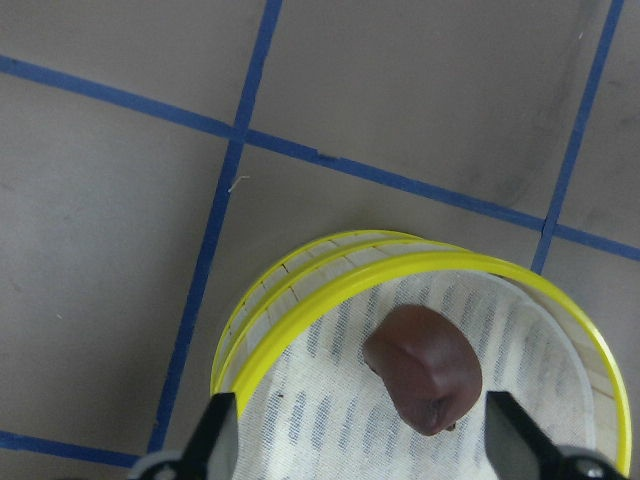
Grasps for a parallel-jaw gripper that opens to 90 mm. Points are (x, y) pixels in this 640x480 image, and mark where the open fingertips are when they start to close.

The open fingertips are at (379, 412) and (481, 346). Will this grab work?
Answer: Yes

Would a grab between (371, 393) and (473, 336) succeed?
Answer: Yes

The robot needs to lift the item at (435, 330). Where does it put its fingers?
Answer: [[369, 412], [467, 309]]

